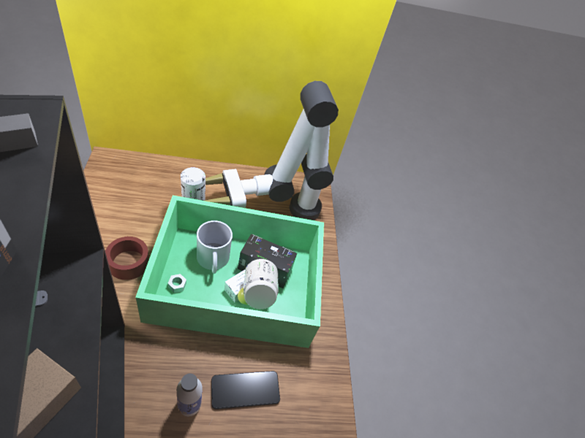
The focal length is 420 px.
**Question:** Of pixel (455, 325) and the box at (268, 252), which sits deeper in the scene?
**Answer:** Pixel (455, 325)

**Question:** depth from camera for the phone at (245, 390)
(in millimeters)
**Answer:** 917 millimetres

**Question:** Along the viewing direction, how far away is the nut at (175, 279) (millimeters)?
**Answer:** 1050 millimetres

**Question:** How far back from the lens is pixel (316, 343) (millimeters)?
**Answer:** 1026 millimetres

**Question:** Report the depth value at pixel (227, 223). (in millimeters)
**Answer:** 1130 millimetres

